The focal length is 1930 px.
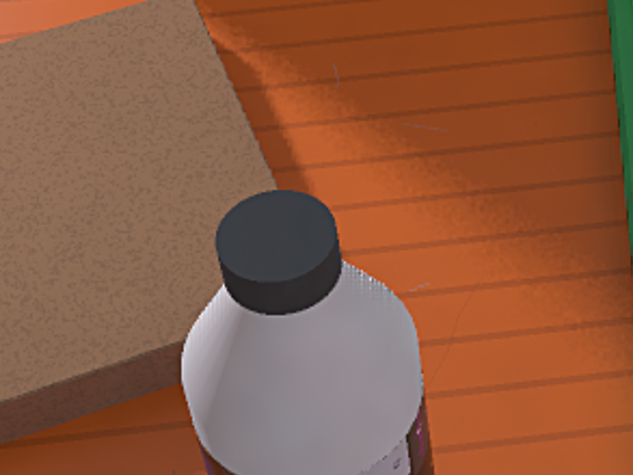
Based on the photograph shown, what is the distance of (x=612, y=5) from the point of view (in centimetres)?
73.5

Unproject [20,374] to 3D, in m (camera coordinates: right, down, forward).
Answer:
(-0.095, 0.044, 0.642)

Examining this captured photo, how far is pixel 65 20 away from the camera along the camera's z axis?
78.3cm

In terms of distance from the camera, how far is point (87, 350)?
645 millimetres

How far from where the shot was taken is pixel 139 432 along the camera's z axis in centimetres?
64.7

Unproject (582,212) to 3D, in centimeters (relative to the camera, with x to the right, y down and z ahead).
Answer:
(9.5, -0.9, 68.7)

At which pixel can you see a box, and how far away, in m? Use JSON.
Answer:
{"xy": [52, 214], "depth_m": 0.686}

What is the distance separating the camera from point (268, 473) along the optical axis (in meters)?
0.507

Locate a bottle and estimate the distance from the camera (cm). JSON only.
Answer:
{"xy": [316, 437], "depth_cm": 49.6}

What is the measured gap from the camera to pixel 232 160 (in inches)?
27.29

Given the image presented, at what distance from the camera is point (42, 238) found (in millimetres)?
679

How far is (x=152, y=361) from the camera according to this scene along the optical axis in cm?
64.5
